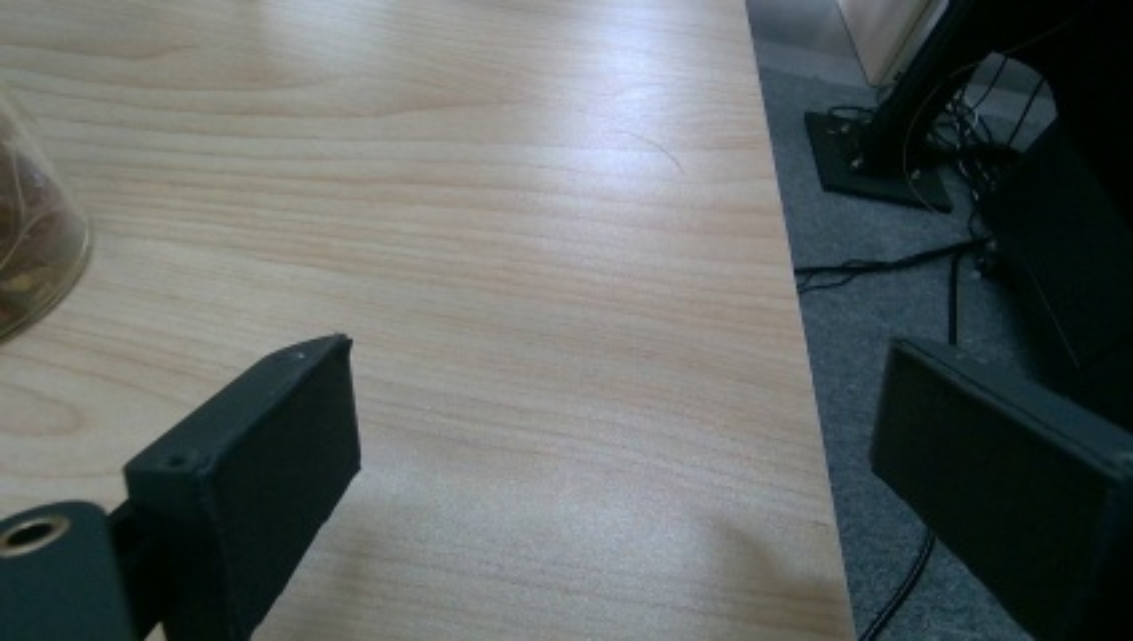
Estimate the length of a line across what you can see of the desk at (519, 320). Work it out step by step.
Physical size ≈ 17.3 cm
Endpoints: (44, 320), (800, 320)
Size in the image = 800 - 44 = 756 px
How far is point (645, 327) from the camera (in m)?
0.142
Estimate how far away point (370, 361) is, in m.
0.126
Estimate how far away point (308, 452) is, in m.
0.075
